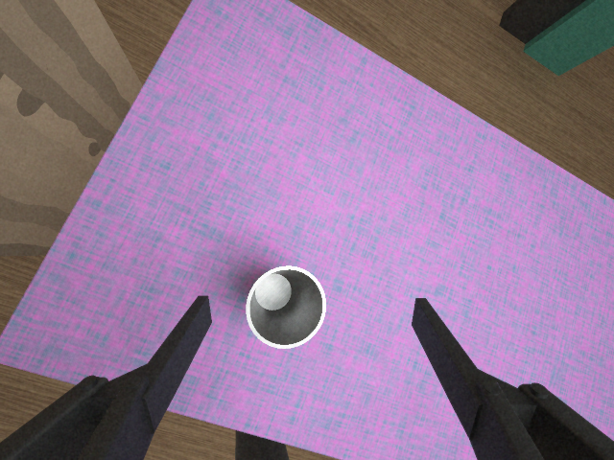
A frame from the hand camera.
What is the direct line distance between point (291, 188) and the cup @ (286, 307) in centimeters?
14.7 cm

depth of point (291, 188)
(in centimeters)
35.9 cm

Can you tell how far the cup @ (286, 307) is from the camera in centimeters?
33.4 cm

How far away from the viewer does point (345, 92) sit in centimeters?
38.9 cm

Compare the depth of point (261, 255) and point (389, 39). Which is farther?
Point (389, 39)

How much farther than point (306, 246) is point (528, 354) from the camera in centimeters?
7.0 cm

